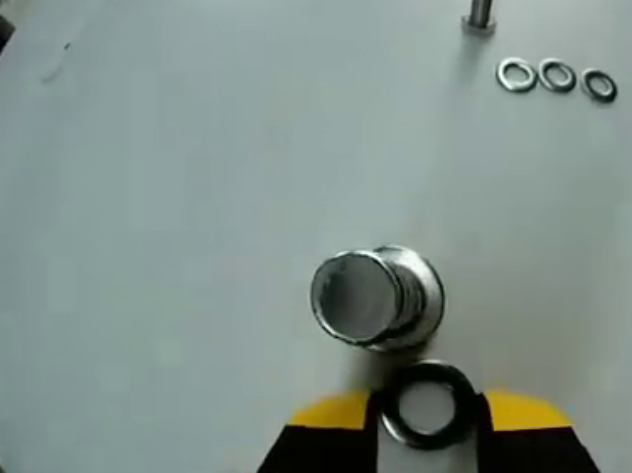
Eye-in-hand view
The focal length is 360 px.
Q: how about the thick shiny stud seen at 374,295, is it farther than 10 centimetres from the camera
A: No.
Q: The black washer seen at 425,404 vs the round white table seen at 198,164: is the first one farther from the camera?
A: No.
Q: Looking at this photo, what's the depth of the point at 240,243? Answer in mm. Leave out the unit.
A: 152
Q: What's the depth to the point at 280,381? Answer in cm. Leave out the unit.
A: 13.6
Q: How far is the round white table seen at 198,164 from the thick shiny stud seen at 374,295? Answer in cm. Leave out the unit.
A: 13.4
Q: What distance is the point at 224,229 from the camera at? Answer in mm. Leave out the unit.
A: 156
